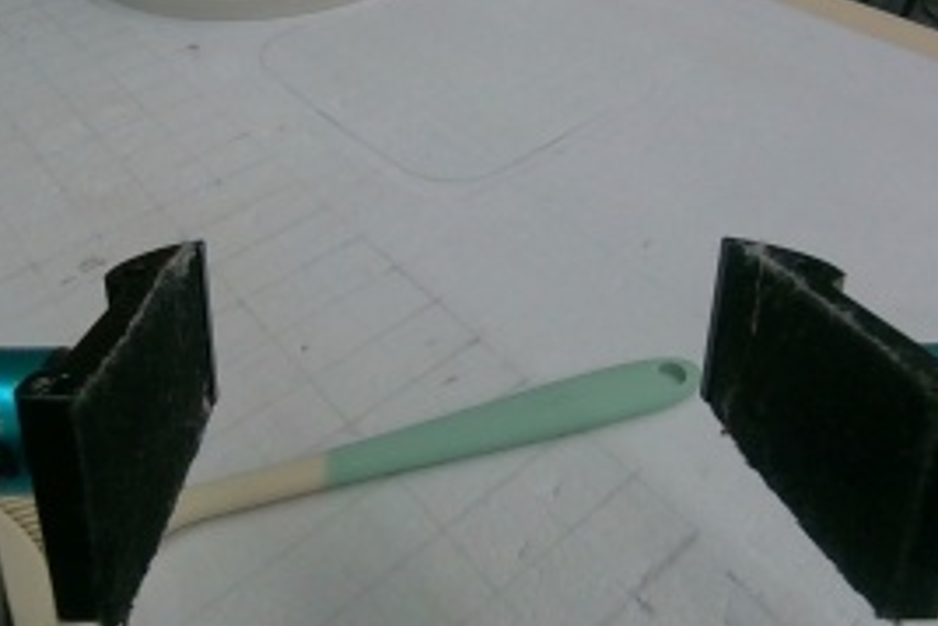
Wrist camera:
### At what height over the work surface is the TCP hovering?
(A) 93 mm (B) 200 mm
A

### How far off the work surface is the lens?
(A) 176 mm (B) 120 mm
A

